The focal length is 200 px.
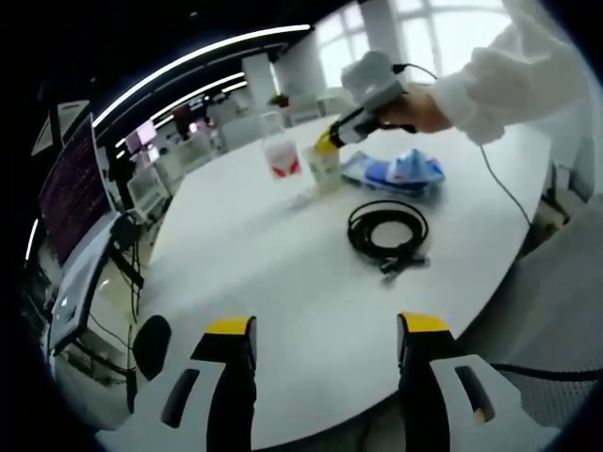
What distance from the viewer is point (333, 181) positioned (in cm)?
37.4

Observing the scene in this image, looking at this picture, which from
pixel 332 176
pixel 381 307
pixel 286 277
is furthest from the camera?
pixel 332 176

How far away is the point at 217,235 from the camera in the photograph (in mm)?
359

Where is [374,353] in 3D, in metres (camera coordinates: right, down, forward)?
(0.049, 0.112, 0.156)

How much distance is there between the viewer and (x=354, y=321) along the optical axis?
18.7cm

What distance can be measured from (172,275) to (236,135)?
1.266m

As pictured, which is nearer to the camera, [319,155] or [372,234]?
[372,234]

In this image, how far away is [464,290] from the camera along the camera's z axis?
17.5cm

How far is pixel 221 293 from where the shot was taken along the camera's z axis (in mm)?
248

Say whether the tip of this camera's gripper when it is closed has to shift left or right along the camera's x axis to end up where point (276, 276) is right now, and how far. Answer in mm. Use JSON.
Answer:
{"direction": "left", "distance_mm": 56}

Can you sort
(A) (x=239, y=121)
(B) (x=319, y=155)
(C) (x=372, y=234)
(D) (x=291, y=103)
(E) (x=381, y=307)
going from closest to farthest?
(E) (x=381, y=307), (C) (x=372, y=234), (B) (x=319, y=155), (A) (x=239, y=121), (D) (x=291, y=103)

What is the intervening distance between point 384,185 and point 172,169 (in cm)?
396.5

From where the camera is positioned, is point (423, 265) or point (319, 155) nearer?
point (423, 265)

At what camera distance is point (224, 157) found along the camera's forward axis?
2.937 feet

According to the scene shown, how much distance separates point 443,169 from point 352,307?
14.49 inches

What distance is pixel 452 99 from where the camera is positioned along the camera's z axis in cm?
16.8

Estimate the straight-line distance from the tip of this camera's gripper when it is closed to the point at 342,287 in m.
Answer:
0.101

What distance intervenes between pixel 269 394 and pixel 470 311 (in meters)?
0.218

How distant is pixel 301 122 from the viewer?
9.753ft

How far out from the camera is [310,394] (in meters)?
0.137

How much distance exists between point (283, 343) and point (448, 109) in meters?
0.339

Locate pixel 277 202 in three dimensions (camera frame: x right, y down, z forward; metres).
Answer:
(-0.089, -0.059, 0.399)

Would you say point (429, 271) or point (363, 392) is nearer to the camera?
point (363, 392)

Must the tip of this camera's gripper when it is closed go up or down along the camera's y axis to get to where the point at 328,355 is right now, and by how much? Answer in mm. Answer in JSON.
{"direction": "down", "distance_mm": 67}

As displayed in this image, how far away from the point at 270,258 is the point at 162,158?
3868mm

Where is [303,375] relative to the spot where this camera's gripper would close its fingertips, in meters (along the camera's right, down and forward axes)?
(-0.014, 0.084, 0.028)

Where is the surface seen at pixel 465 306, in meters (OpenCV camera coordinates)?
(0.153, 0.079, 0.161)
